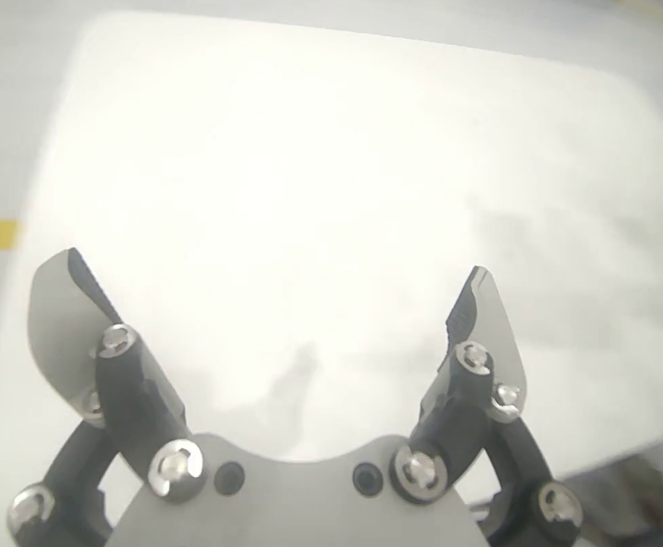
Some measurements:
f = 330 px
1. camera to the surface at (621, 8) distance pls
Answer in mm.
The surface at (621, 8) appears at a camera distance of 2746 mm.
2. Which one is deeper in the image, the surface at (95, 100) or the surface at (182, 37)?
Of the surface at (182, 37) and the surface at (95, 100), the one farther from the camera is the surface at (182, 37).
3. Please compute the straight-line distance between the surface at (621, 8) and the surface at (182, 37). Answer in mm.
Going straight from the surface at (621, 8) to the surface at (182, 37) covers 4252 mm.
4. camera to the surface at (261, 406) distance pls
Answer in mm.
From the lens, the surface at (261, 406) is about 256 mm away.
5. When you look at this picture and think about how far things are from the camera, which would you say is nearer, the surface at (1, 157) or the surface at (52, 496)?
In this photo, of the surface at (1, 157) and the surface at (52, 496), the one closer to the camera is the surface at (52, 496).
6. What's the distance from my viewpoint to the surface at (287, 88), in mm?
The distance between the camera and the surface at (287, 88) comes out to 400 mm.
